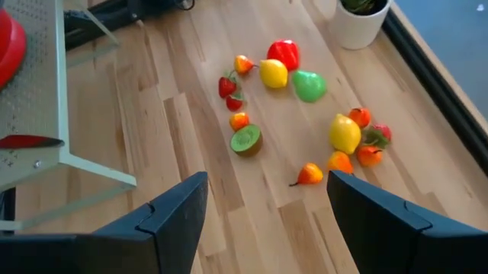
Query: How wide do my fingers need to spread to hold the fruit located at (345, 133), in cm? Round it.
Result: Best guess: 4 cm.
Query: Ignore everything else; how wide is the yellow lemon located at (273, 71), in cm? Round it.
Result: Probably around 4 cm.
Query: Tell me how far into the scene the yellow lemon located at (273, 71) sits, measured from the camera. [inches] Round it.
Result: Estimated at 16 in.
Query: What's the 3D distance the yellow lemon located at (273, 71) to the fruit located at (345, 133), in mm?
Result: Estimated: 147 mm.
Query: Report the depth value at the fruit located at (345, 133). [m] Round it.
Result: Looks like 0.34 m.
